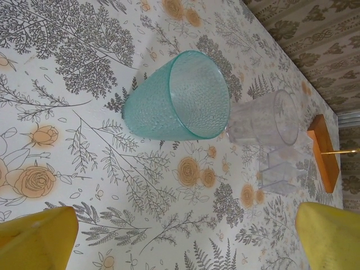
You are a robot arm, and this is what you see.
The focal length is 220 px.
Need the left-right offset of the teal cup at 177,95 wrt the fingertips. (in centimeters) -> Left 0.8 centimetres
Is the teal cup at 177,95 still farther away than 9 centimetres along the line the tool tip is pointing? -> Yes
